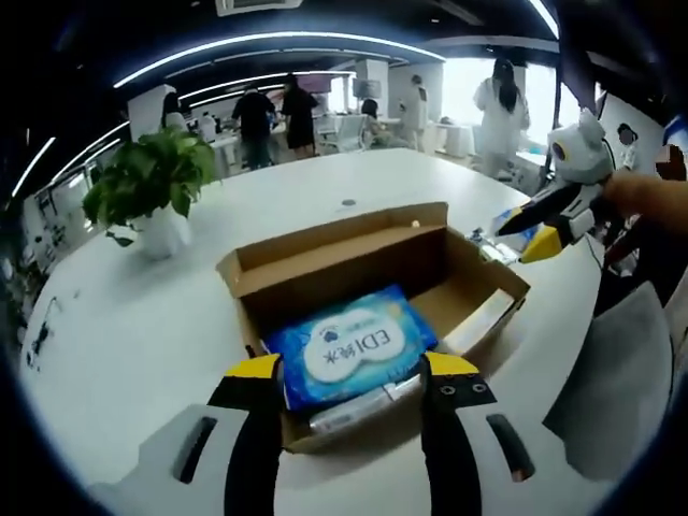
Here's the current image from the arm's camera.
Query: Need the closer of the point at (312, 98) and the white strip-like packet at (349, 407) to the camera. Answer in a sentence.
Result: Between the point at (312, 98) and the white strip-like packet at (349, 407), the lens is nearest to the white strip-like packet at (349, 407).
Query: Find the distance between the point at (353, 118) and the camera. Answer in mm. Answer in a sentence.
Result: The camera is separated from the point at (353, 118) by 2376 mm.
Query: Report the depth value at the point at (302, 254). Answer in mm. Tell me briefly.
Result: The depth of the point at (302, 254) is 371 mm.
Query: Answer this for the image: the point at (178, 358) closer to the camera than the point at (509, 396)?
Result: no
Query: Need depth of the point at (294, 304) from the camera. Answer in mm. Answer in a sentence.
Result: The distance between the camera and the point at (294, 304) comes out to 242 mm.
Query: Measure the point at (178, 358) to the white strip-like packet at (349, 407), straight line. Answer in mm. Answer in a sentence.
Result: The vector from the point at (178, 358) to the white strip-like packet at (349, 407) has a length of 246 mm.
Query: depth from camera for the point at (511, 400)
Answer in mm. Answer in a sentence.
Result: From the viewpoint of this photo, the point at (511, 400) is 175 mm away.
